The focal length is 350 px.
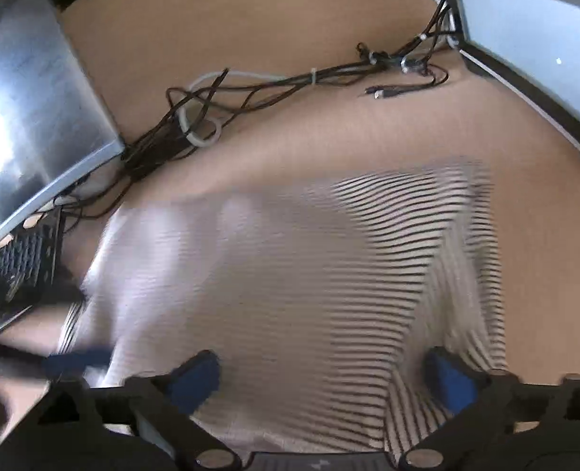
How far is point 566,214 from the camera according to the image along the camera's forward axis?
0.579ft

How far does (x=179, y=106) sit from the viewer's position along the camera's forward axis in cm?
40.7

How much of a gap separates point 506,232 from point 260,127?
0.325 m

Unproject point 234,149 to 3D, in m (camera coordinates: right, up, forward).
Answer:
(-0.067, 0.104, 0.415)

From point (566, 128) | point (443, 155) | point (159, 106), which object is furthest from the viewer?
point (159, 106)

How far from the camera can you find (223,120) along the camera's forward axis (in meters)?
0.480

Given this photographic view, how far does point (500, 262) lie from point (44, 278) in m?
0.476

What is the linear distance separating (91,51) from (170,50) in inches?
5.12

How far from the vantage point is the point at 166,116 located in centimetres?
42.7

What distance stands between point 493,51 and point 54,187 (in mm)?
506

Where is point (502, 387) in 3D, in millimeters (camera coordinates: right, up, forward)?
(54, -38, 72)

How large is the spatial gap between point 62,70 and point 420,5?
437mm

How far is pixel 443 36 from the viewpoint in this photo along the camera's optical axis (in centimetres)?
38.8

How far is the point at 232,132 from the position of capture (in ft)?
1.497

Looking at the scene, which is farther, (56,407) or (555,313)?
(555,313)

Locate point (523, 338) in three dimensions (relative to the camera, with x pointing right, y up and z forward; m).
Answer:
(0.114, -0.048, 0.140)

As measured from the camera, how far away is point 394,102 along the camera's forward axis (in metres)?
0.352

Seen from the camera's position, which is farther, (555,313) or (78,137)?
(78,137)

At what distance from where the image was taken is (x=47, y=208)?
45.2cm

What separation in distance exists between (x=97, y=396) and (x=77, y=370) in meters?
0.131

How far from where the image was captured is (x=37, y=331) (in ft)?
1.103

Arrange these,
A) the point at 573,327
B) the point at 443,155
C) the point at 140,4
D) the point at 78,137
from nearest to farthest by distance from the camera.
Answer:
the point at 573,327 < the point at 443,155 < the point at 78,137 < the point at 140,4

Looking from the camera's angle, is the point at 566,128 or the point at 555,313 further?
the point at 566,128
